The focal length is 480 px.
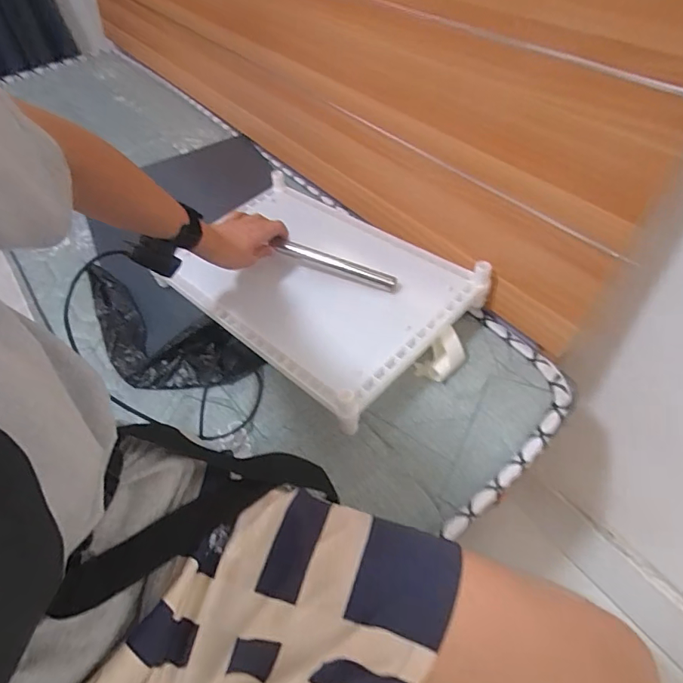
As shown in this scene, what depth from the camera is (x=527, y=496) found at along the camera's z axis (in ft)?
3.206

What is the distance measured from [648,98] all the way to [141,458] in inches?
22.17

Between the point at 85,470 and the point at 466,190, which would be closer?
the point at 85,470

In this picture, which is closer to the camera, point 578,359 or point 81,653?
point 81,653

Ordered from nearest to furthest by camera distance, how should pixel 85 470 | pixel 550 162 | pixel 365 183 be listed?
pixel 85 470 < pixel 550 162 < pixel 365 183

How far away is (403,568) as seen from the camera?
1.390 feet

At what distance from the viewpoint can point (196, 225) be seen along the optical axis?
54.7 centimetres

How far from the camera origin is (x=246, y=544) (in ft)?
1.343

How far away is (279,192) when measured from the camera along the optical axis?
2.736 ft

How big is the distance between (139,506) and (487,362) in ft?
1.541

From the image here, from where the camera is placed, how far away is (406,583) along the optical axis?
0.418 m

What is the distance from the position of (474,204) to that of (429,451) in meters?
0.333

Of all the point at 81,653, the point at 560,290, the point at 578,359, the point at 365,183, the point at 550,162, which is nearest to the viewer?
the point at 81,653

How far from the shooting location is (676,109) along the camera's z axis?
0.436 meters

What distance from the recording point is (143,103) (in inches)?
48.66

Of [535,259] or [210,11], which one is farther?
[210,11]

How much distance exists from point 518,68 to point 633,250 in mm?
235

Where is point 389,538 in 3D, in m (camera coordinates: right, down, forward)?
(0.042, 0.177, 0.438)

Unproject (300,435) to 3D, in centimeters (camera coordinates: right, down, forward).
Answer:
(-5.3, 11.9, 61.0)

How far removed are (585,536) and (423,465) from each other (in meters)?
0.554

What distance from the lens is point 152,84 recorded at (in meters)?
1.264

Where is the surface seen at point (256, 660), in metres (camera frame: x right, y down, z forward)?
(-0.070, 0.258, 0.391)

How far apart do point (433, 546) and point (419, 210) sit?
0.495 meters
